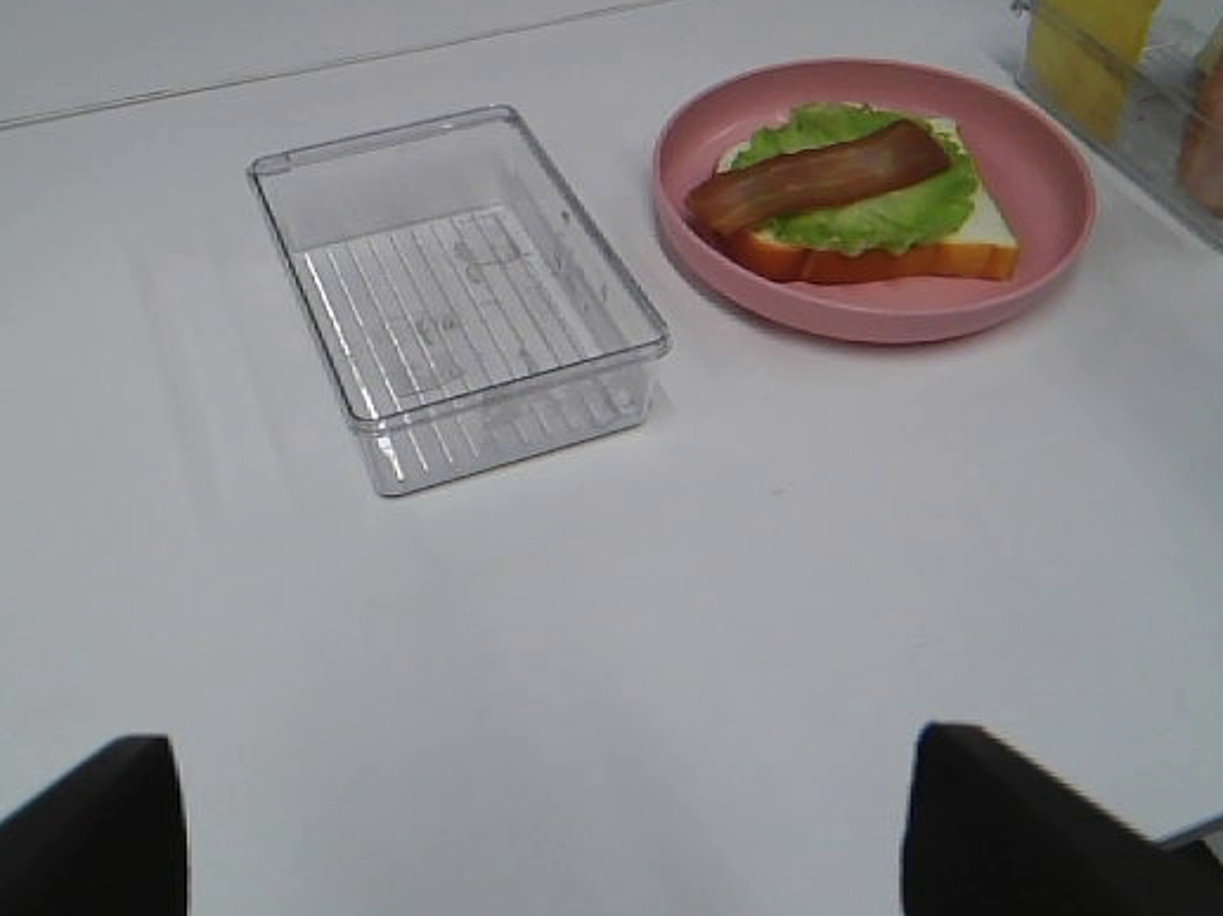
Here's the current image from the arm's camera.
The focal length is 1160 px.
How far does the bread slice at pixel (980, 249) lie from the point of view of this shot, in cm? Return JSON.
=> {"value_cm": 54.1}
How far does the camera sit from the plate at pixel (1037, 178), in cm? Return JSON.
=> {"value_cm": 58.2}
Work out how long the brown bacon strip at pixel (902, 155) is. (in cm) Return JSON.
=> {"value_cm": 12.7}
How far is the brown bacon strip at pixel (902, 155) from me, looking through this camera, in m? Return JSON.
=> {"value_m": 0.566}
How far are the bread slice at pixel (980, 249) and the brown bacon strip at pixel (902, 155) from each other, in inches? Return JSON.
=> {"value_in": 2.5}
